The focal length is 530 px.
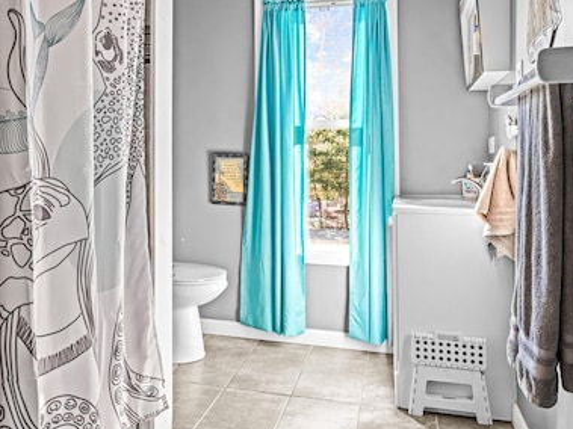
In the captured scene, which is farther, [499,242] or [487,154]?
[487,154]

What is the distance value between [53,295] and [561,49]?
52.5 inches

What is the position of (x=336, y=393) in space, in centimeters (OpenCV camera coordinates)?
(23, 85, 261)

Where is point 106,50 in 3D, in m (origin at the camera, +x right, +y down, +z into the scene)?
(-0.54, -0.50, 1.55)

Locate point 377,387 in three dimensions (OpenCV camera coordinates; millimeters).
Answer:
(441, 844, 2693)

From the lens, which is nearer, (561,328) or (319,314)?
(561,328)

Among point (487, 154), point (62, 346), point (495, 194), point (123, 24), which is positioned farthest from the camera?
point (487, 154)

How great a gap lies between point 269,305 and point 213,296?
0.43m

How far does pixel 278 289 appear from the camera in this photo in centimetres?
327

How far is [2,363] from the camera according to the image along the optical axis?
1.11 meters

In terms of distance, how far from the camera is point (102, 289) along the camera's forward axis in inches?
61.8

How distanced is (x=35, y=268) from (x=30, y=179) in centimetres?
25

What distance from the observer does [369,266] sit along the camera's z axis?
3.13 metres

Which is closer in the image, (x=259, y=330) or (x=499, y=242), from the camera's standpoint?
(x=499, y=242)

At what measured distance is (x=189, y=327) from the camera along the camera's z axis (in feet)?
9.64

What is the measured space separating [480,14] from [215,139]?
1.76 metres

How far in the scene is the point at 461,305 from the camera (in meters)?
2.40

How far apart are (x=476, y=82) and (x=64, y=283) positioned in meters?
2.15

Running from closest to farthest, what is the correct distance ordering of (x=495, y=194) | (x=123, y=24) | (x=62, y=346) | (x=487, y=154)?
(x=62, y=346) < (x=123, y=24) < (x=495, y=194) < (x=487, y=154)

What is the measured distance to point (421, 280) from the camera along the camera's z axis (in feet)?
7.90

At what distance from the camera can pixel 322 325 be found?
10.9 ft

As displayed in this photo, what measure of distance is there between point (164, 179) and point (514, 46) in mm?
1612

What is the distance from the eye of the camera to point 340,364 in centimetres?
299
